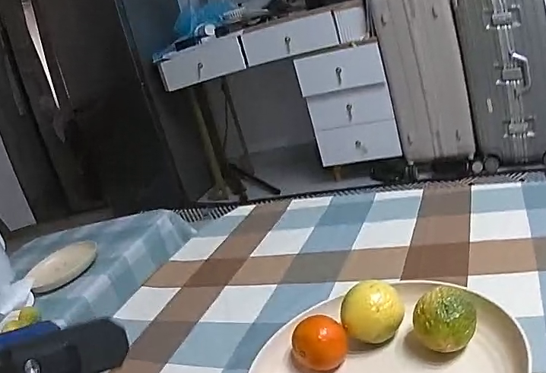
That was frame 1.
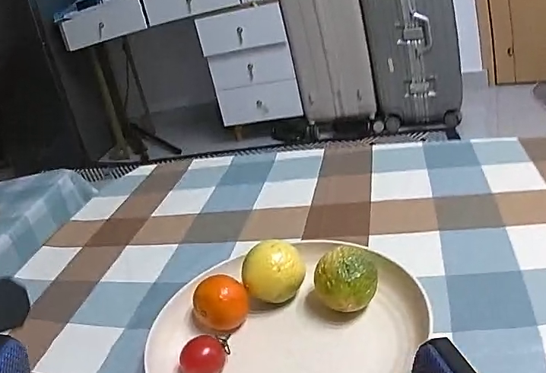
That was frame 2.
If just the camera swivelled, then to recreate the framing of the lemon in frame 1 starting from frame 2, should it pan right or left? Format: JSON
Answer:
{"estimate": "left"}
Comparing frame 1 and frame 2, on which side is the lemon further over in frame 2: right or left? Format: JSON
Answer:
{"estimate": "left"}
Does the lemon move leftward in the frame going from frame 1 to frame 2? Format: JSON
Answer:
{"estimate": "yes"}
